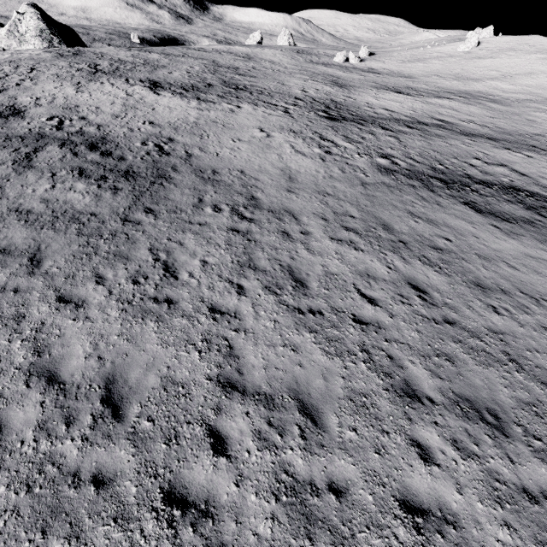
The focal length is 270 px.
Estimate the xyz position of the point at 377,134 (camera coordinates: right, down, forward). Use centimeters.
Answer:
(903, -1208, 2378)

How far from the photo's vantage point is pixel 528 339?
316 inches

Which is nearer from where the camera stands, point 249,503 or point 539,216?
point 249,503

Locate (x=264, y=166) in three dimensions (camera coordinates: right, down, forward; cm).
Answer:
(-52, -624, 1591)

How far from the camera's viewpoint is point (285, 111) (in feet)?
88.2

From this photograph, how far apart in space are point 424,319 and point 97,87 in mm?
34177

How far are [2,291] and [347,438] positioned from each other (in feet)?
31.2

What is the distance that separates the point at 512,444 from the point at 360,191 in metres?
11.9

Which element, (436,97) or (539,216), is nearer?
(539,216)

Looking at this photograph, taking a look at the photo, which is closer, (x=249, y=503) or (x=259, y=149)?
(x=249, y=503)

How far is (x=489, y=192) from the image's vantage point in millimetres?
16312

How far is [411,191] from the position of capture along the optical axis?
50.3 ft

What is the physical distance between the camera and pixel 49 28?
44438mm

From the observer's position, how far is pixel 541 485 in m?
5.29

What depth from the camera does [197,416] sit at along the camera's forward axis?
5.60 m

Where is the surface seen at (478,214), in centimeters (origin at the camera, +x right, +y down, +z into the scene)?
(1041, -298, 1391)

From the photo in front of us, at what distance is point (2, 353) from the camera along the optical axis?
6176mm

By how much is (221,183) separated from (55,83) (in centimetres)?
2561

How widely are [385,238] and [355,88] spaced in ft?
135

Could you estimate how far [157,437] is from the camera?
5262mm

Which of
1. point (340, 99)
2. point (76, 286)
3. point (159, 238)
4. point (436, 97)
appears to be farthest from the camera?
point (436, 97)

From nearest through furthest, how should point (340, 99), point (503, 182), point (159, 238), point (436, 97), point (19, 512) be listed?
point (19, 512), point (159, 238), point (503, 182), point (340, 99), point (436, 97)

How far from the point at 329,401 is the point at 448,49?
95.4 m
